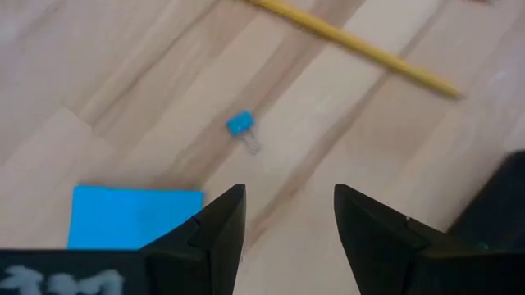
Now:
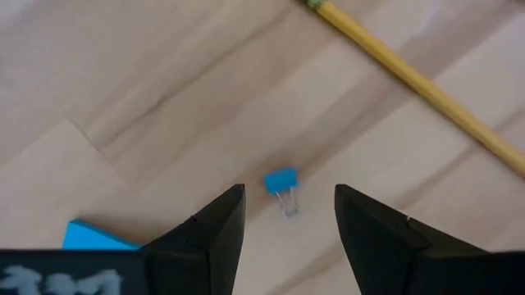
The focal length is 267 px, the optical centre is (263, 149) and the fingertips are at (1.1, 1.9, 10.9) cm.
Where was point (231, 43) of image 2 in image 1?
[181, 29]
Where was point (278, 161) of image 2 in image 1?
[235, 109]
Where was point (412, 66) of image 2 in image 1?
[322, 20]
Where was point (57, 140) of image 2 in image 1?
[56, 125]
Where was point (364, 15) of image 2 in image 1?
out of view
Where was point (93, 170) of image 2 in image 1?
[87, 144]
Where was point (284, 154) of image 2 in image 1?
[237, 103]
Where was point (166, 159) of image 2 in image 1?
[146, 124]
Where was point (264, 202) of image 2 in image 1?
[232, 144]
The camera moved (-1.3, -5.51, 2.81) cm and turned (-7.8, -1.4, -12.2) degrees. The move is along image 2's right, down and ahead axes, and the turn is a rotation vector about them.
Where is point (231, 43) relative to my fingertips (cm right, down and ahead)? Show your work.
In image 1: (181, 29)
Lens distortion: small
With the camera's turn undone = (181, 29) rotated by (7.8, 1.4, 12.2) degrees = (215, -32)
Parallax in y = -32 - 43 = -75 px
Pixels from centre = -32 - 149 = -181 px
Depth = (focal length * move down - pixels from centre * move ahead) / parallax = (267 * (-5.51) - (-181) * 2.81) / (-75) = (-1471.17 - (-508.61)) / (-75) = -962.56 / (-75) = 12.8 cm
Right of the camera = (x - centre x) * depth / focal length = (231 - 263) * 12.8 / 267 = -1.5 cm
Down from the camera = (y - centre y) * depth / focal length = (43 - 149) * 12.8 / 267 = -5.1 cm
From the fingertips = (right, down, depth) - fingertips = (-1.5, -5.1, 12.8) - (1.1, 1.9, 10.9) = (-2.6, -7.0, 1.9) cm
Is that point where the fingertips would close? no
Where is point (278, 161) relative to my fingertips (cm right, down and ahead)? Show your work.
In image 1: (235, 109)
Lens distortion: small
With the camera's turn undone = (235, 109) rotated by (7.8, 1.4, 12.2) degrees = (254, 67)
Parallax in y = 67 - 161 = -94 px
Pixels from centre = 67 - 149 = -82 px
Depth = (focal length * move down - pixels from centre * move ahead) / parallax = (267 * (-5.51) - (-82) * 2.81) / (-94) = (-1471.17 - (-230.42)) / (-94) = -1240.75 / (-94) = 13.2 cm
Right of the camera = (x - centre x) * depth / focal length = (278 - 263) * 13.2 / 267 = 0.7 cm
Down from the camera = (y - centre y) * depth / focal length = (161 - 149) * 13.2 / 267 = 0.6 cm
From the fingertips = (right, down, depth) - fingertips = (0.7, 0.6, 13.2) - (1.1, 1.9, 10.9) = (-0.4, -1.3, 2.3) cm
Is that point where the fingertips would close? no
